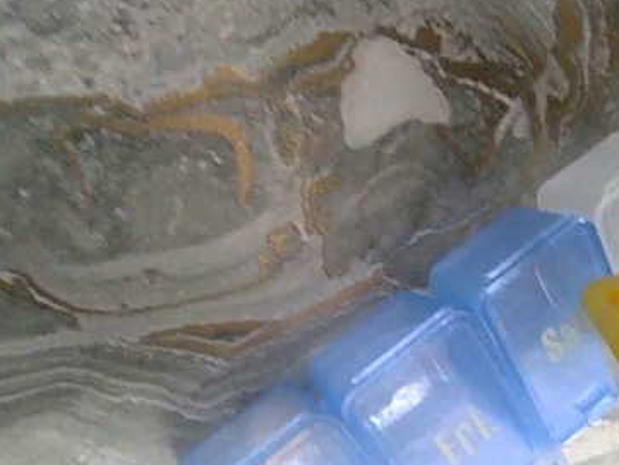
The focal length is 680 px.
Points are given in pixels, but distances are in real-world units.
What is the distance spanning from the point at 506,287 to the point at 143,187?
62 mm

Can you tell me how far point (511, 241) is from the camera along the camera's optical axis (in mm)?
120

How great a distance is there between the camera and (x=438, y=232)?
0.131 m

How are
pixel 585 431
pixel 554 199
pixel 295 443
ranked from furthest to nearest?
1. pixel 585 431
2. pixel 554 199
3. pixel 295 443

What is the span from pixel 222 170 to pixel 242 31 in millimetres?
22

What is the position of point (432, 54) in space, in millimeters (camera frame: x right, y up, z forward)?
(23, 33, 125)

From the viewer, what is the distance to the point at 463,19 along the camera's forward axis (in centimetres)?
12.6

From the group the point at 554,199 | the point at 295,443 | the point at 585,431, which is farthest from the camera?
the point at 585,431

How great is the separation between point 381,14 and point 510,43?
0.027 m

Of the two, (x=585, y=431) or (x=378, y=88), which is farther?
(x=585, y=431)

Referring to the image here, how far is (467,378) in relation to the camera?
111 mm

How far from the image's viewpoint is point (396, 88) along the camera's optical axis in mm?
124

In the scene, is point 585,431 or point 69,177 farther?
point 585,431

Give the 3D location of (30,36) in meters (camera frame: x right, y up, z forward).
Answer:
(-0.040, 0.028, 0.106)

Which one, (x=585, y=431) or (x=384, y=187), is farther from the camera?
(x=585, y=431)

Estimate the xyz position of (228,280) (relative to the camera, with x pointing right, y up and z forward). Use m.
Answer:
(-0.014, -0.009, 0.120)

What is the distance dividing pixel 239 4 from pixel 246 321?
0.053 metres

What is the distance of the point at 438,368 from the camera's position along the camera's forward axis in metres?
0.110

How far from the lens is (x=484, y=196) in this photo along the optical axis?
0.133 metres

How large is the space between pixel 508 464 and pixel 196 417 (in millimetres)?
57

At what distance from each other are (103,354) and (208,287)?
0.020 meters

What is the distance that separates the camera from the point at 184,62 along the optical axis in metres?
0.113

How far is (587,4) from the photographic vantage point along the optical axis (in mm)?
134
